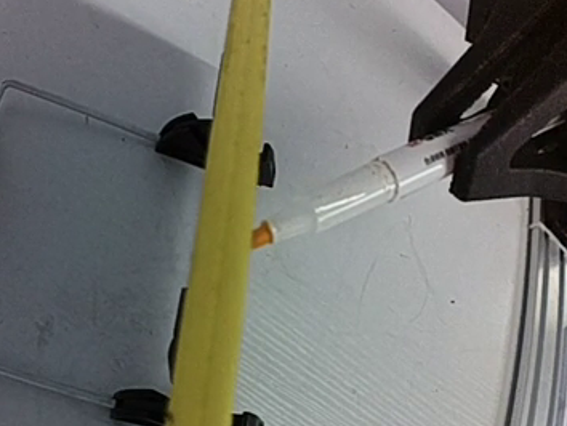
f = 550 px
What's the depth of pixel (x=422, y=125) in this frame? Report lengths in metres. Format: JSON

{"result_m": 0.128}

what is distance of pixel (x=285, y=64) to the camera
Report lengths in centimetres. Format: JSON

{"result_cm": 42.2}

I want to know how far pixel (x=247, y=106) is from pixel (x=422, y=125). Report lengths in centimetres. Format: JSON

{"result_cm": 7.2}

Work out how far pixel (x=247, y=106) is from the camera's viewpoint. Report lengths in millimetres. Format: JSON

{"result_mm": 68}

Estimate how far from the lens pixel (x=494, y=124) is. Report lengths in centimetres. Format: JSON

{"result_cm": 11.7}

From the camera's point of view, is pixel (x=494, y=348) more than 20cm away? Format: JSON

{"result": true}

